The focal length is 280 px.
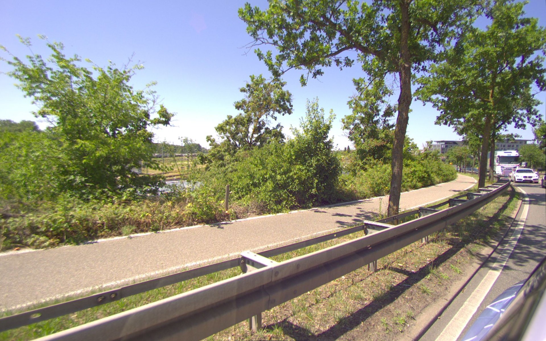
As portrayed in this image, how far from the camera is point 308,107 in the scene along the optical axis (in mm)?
9601

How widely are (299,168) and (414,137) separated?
696 inches

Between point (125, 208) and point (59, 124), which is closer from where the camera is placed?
point (125, 208)

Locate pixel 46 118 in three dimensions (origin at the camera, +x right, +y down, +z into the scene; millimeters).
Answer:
(-6097, -1276, 7727)

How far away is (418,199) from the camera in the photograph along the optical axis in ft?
36.5

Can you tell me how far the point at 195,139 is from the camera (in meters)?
7.79

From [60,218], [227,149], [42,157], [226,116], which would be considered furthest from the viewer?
[227,149]

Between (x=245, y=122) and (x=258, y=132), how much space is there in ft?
6.71

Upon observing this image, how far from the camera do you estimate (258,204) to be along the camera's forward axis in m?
7.30

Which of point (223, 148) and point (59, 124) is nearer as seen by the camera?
point (59, 124)

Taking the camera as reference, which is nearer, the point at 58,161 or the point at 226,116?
the point at 58,161

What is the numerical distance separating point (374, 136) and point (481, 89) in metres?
5.66

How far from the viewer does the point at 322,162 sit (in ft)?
28.8

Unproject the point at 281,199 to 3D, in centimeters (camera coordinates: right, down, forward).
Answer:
(33, 88, 801)

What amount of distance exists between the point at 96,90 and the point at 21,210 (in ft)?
8.84

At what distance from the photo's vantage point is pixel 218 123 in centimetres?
1611

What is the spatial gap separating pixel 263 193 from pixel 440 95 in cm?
1241

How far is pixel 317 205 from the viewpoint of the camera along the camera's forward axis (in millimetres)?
8642

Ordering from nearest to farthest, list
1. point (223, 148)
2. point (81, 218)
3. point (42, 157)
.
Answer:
point (81, 218) < point (42, 157) < point (223, 148)

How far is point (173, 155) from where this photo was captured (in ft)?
23.3

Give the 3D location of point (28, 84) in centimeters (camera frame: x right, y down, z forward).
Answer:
(-525, -174, 615)

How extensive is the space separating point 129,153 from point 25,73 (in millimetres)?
2407

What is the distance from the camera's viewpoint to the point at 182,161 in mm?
7458
